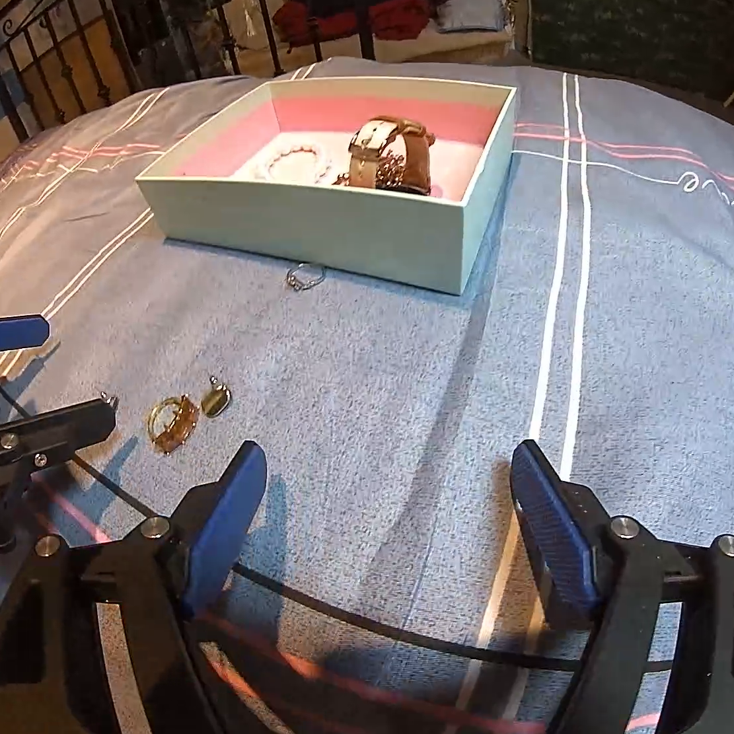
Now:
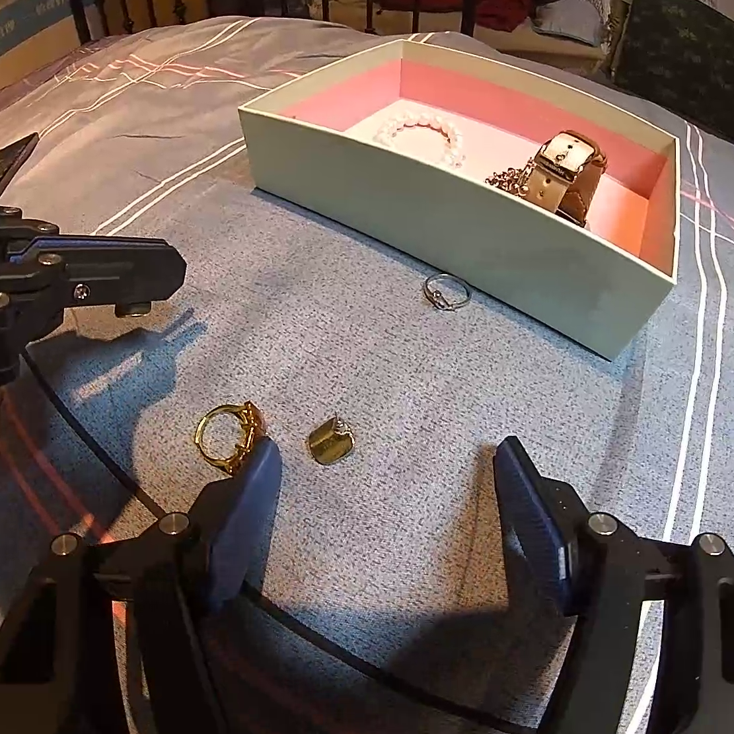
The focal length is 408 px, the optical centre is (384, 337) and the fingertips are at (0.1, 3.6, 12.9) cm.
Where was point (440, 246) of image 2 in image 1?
[295, 243]
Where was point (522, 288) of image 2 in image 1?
[364, 257]
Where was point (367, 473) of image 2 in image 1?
[242, 418]
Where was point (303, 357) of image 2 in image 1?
[197, 348]
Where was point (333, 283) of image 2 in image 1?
[218, 293]
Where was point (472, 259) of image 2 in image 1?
[316, 245]
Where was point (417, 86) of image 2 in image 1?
[294, 118]
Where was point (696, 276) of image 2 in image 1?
[557, 203]
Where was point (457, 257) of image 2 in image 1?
[306, 247]
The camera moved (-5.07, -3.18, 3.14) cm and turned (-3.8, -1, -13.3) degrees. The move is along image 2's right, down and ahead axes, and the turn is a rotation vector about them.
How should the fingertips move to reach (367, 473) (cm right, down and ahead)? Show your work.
Match in image 1: (242, 418)
Lens distortion: too large to triangulate
Depth ≈ 11.7 cm
Right of the camera ≈ -0.5 cm
Down from the camera ≈ 4.1 cm
Offset = (right, down, depth) − fingertips = (-0.5, 4.1, 11.7) − (0.1, 3.6, 12.9) = (-0.6, 0.5, -1.2) cm
Between the fingers? yes
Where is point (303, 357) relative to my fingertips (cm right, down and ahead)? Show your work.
Match in image 1: (197, 348)
Lens distortion: too large to triangulate
Depth ≈ 14.0 cm
Right of the camera = (x − centre x) × depth ÷ focal length = (303 − 384) × 14.0 ÷ 408 = -2.8 cm
Down from the camera = (y − centre y) × depth ÷ focal length = (357 − 337) × 14.0 ÷ 408 = 0.7 cm
Offset = (right, down, depth) − fingertips = (-2.8, 0.7, 14.0) − (0.1, 3.6, 12.9) = (-2.9, -2.9, 1.1) cm
Between the fingers? no
